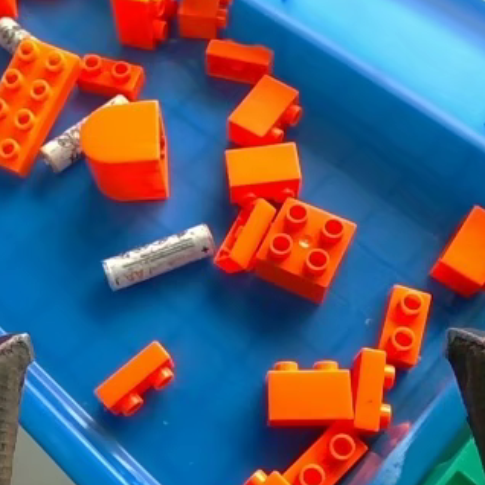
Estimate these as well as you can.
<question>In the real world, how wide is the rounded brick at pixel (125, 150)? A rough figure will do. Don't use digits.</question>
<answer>Three centimetres</answer>
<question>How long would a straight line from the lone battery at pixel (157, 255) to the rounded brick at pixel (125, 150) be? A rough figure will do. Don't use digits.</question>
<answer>Four centimetres</answer>
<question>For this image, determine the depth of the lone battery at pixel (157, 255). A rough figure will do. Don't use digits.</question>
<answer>Twenty-five centimetres</answer>
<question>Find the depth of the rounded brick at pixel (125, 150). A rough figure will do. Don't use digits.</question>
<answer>Twenty-four centimetres</answer>
